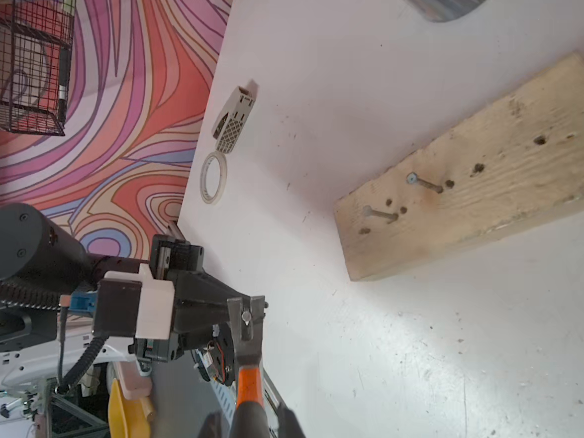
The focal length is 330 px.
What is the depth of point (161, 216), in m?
0.796
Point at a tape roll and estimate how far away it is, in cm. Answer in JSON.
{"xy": [218, 156], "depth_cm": 62.1}
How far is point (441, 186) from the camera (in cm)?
26.2
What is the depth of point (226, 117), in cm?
57.5
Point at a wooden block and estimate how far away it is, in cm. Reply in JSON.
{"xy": [536, 160], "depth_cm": 21.4}
